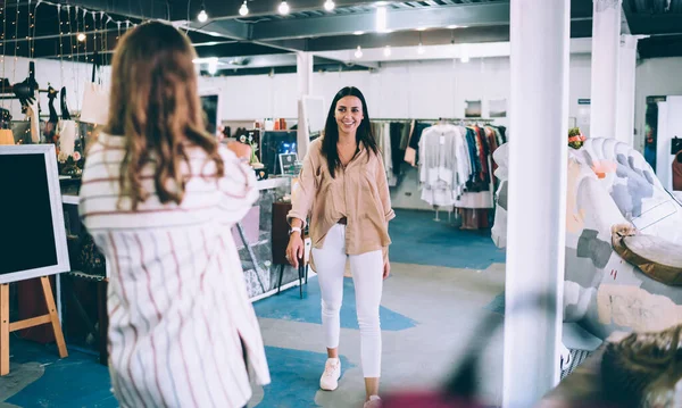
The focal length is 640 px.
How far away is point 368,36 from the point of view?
9.52 meters

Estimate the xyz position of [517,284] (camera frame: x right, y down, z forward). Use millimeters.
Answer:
(739, 337, 2689)

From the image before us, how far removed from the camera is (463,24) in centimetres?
736

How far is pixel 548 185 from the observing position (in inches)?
102

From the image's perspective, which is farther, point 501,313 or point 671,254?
point 501,313

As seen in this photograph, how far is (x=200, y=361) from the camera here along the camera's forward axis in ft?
4.74

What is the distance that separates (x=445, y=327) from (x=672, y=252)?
5.49ft

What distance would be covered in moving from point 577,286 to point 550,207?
1407 millimetres

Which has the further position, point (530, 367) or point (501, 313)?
point (501, 313)

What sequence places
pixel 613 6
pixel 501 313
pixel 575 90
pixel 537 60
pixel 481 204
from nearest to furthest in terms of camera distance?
pixel 537 60 → pixel 501 313 → pixel 613 6 → pixel 481 204 → pixel 575 90

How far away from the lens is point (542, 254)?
263cm

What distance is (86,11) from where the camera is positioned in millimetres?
6590

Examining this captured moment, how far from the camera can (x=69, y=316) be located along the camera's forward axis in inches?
173

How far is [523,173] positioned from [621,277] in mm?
1357

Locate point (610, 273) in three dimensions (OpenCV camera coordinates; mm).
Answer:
(1528, 393, 3643)

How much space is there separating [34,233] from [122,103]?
2737 mm

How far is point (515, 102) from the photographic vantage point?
8.55ft

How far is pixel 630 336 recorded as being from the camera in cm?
219

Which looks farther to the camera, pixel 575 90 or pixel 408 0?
pixel 575 90

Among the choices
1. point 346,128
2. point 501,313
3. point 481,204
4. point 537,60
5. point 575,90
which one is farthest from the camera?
point 575,90

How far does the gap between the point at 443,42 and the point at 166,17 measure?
4.08 metres

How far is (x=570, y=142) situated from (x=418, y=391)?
2063 millimetres

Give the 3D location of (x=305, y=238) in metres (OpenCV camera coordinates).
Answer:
(-0.31, 0.30, 5.62)
